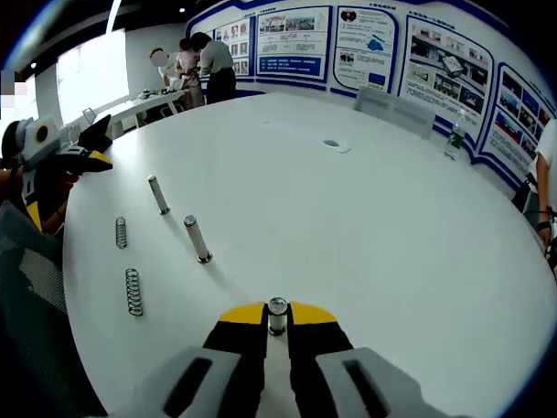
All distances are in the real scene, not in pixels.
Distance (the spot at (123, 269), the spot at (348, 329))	24.6 centimeters
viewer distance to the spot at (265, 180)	30.1 centimeters
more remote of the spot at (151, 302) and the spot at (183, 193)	the spot at (183, 193)
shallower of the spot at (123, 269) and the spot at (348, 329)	the spot at (348, 329)
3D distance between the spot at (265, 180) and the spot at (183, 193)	13.1 centimeters
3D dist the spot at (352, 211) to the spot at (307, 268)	11.5 centimeters
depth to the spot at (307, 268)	18.7 centimeters
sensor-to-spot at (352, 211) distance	25.6 centimeters
